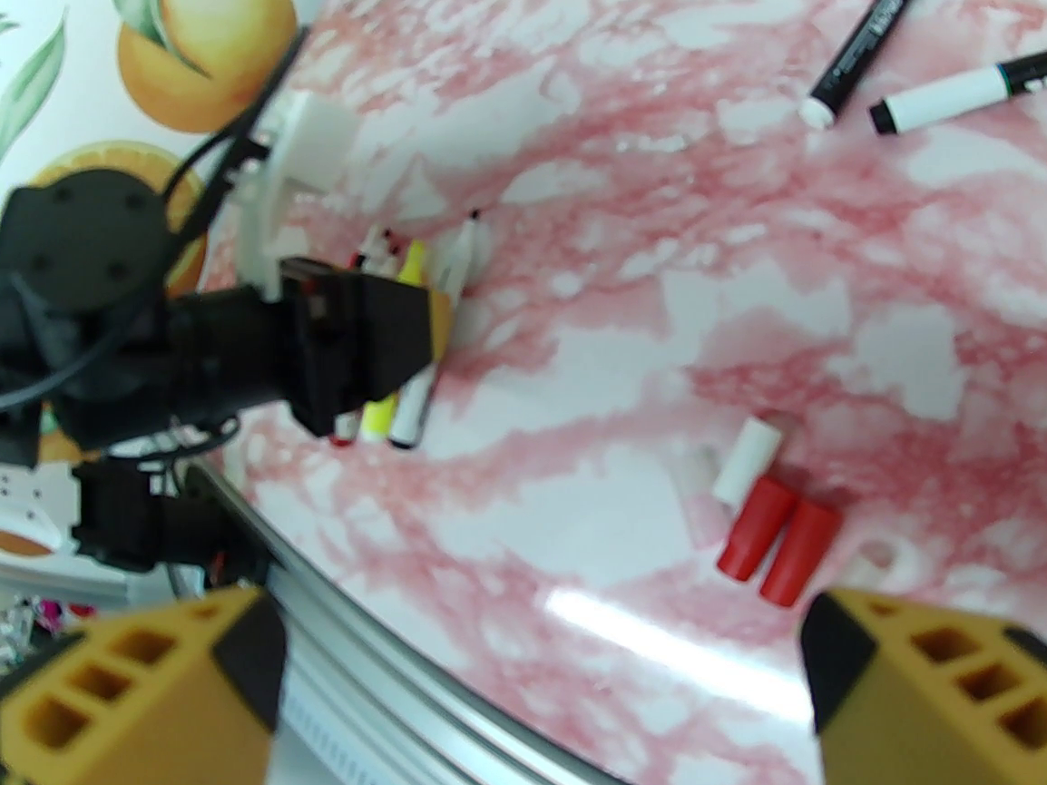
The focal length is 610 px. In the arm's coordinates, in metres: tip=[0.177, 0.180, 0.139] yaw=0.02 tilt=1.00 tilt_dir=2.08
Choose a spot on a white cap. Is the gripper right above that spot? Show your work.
White cap: at (755, 449)
Going straight down, the gripper lands at: (770, 589)
Gap right in the image ~ -0.003 m
Gap up in the image ~ 0.051 m
Image right, in the arm's axes = (cos(yaw), sin(yaw)) = (cos(0.02), sin(0.02)) = (1.000, 0.020)
Image up, in the arm's axes = (-sin(yaw), cos(yaw)) = (-0.020, 1.000)
Move = gap right * image right + gap up * image up = -0.003 * (1.000, 0.020) + 0.051 * (-0.020, 1.000) = (-0.004, 0.051) m
New position = tip + move = (0.177, 0.180) + (-0.004, 0.051) = (0.173, 0.231) m
Length of the move = sqrt((-0.004)**2 + 0.051**2) = 0.051 m
Lined up (within 0.02 m)? 0.051 >= 0.02, so no
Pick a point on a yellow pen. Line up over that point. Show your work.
Yellow pen: at (372, 429)
Going straight down, the gripper lands at: (770, 589)
Gap right in the image ~ -0.215 m
Gap up in the image ~ 0.087 m
Image right, in the arm's axes = (cos(yaw), sin(yaw)) = (cos(0.02), sin(0.02)) = (1.000, 0.020)
Image up, in the arm's axes = (-sin(yaw), cos(yaw)) = (-0.020, 1.000)
Move = gap right * image right + gap up * image up = -0.215 * (1.000, 0.020) + 0.087 * (-0.020, 1.000) = (-0.217, 0.083) m
New position = tip + move = (0.177, 0.180) + (-0.217, 0.083) = (-0.040, 0.263) m
Length of the move = sqrt((-0.217)**2 + 0.083**2) = 0.232 m
Already lined up (within 0.02 m)? 0.232 >= 0.02, so no
